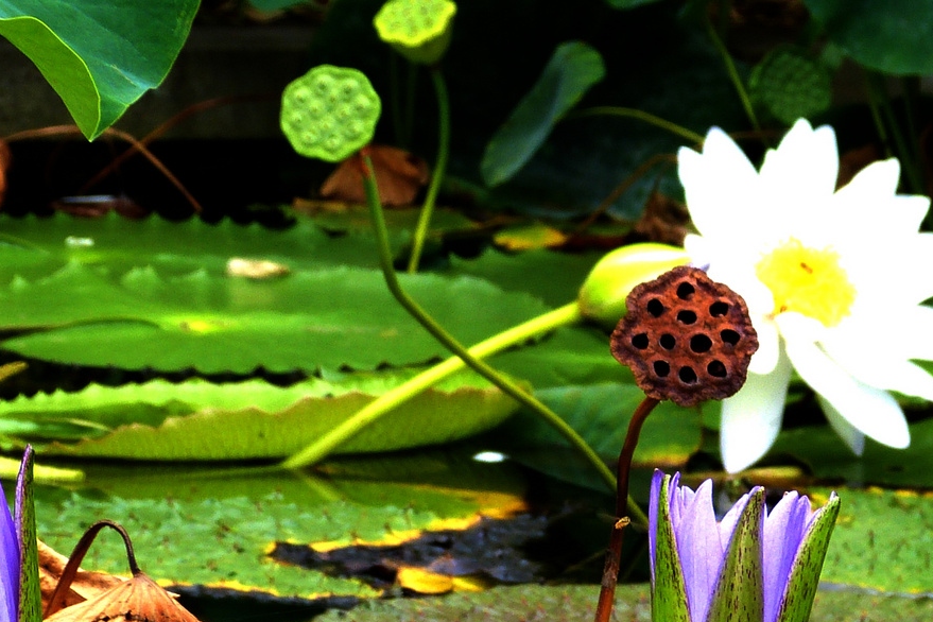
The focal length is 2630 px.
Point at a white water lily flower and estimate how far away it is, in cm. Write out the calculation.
Location: (822, 284)
Opposite edges: (720, 130), (899, 443)
Size in pixels = √((899 − 720)² + (443 − 130)²) = 361 px
Physical size ≈ 21.1 cm
Distance = focal length × physical size ÷ size in pixels = 2630 × 21.1 ÷ 361 = 153.7 cm
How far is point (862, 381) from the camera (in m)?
1.467
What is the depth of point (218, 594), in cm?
169.3
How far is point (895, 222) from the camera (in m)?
1.635
